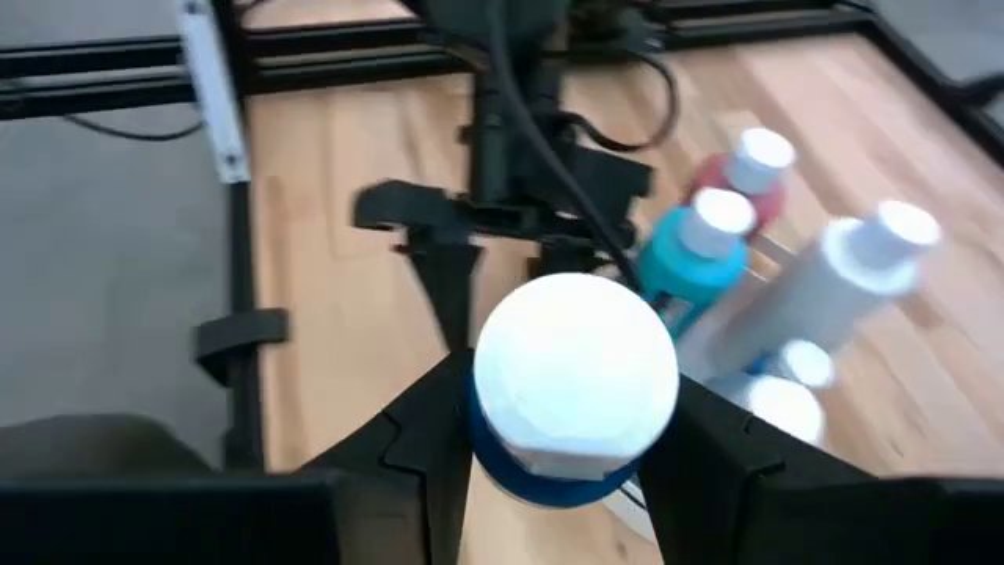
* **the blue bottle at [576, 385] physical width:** 2.9 centimetres.
